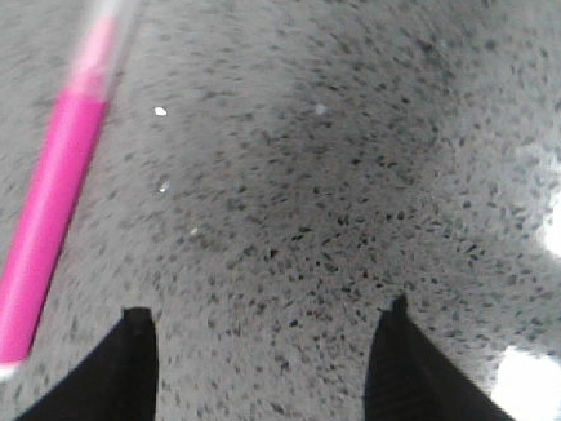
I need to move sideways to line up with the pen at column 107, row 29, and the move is 5.0 centimetres to the left.
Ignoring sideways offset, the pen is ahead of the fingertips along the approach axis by 11.7 centimetres.
